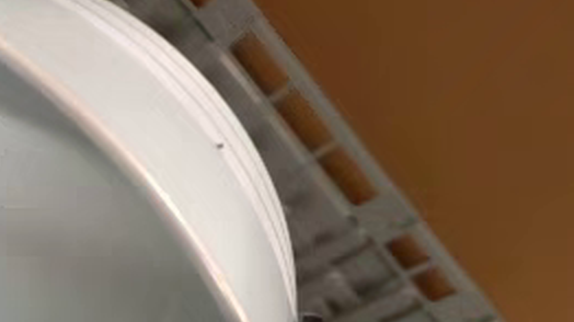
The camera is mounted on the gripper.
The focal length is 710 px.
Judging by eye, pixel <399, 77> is 0.545 meters from the camera.
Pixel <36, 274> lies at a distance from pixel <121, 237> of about 0.021 meters.
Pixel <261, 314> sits 0.078 meters from the camera.
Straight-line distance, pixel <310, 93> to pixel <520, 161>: 0.163 meters.
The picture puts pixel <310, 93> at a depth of 0.515 meters.
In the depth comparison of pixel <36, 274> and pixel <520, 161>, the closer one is pixel <36, 274>.
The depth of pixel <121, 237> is 0.133 meters.
